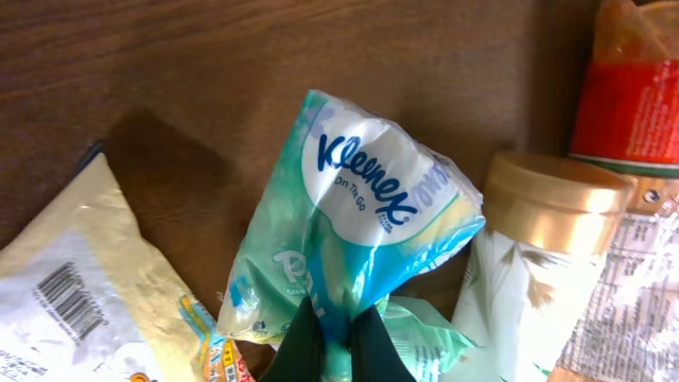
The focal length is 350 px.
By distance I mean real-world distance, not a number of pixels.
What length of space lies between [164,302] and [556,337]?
0.152 meters

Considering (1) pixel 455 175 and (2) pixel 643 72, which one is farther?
(2) pixel 643 72

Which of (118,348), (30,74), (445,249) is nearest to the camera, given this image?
(445,249)

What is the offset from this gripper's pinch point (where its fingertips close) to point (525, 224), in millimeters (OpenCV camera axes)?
(69, -22, 31)

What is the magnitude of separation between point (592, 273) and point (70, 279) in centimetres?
19.0

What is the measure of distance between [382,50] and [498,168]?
72 mm

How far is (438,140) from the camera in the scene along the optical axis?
0.538 feet

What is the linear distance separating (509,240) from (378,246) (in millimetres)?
81

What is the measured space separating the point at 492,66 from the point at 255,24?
10.9 centimetres

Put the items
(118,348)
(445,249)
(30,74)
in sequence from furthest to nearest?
(30,74)
(118,348)
(445,249)

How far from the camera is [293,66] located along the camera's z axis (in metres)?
0.152

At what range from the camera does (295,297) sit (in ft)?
0.312

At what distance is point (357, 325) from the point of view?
7.8cm

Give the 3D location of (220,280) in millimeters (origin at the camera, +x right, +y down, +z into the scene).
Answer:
(-59, 43, 168)

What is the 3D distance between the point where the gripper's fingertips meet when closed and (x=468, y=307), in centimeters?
8.4

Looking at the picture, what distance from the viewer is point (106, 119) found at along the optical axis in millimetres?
149

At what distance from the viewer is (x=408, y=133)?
0.161 metres

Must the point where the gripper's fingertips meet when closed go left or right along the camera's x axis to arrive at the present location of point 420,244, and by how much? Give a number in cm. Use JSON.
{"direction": "right", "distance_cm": 1.8}

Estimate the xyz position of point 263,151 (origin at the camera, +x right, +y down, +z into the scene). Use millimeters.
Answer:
(-35, -19, 158)

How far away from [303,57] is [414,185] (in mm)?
101

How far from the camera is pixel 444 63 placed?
0.157m

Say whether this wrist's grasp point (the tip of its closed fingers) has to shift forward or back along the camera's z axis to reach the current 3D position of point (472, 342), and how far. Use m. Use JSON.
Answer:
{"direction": "forward", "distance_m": 0.042}

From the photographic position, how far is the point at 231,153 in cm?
15.7

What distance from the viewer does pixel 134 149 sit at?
15.3cm

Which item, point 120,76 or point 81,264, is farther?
point 120,76

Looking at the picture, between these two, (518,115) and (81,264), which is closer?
(81,264)

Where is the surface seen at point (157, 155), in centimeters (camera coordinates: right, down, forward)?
(-8.3, -1.6, 15.4)
